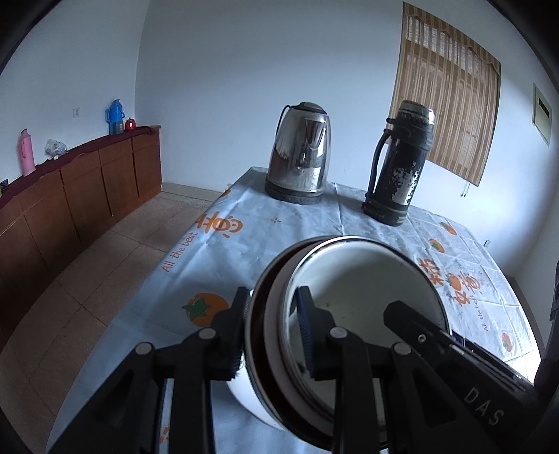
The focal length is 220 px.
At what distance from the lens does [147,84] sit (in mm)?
1539

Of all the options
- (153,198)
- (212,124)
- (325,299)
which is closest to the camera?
(325,299)

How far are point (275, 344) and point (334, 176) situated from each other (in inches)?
72.66

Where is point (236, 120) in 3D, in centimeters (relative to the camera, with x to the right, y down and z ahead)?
(-32.7, -104.5, 166.2)

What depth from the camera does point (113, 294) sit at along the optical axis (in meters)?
1.068

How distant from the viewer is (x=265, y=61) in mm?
1305

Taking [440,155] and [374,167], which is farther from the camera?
[440,155]

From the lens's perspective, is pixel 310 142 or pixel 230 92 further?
pixel 230 92

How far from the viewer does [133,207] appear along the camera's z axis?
183.0 centimetres

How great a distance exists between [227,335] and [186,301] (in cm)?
20.0

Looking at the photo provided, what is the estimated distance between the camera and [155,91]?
1.580 m

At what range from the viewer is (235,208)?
457 mm

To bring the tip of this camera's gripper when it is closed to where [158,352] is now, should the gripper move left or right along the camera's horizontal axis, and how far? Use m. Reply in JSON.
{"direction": "left", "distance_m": 0.046}

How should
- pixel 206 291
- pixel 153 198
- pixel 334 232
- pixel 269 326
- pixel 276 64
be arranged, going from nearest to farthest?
pixel 269 326, pixel 206 291, pixel 334 232, pixel 276 64, pixel 153 198

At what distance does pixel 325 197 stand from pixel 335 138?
1.268 meters

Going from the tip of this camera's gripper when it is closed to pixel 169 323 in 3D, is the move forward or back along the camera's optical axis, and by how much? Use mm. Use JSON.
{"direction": "forward", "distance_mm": 89}

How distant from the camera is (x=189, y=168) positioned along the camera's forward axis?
79.93 inches

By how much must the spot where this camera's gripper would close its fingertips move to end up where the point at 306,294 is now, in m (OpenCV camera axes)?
(0.017, -0.007, -0.029)

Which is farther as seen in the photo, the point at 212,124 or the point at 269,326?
the point at 212,124

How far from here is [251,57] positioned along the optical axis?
1.296 metres

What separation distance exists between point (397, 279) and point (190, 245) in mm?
308

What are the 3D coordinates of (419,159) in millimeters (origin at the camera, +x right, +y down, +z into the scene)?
(353, -192, 404)

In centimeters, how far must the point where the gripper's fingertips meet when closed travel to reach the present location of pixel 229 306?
14.8

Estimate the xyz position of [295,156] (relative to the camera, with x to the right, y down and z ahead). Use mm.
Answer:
(52, -195, 475)

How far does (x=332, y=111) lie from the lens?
144.5 centimetres

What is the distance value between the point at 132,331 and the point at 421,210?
89.9cm

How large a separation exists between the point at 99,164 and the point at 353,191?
5.967 ft
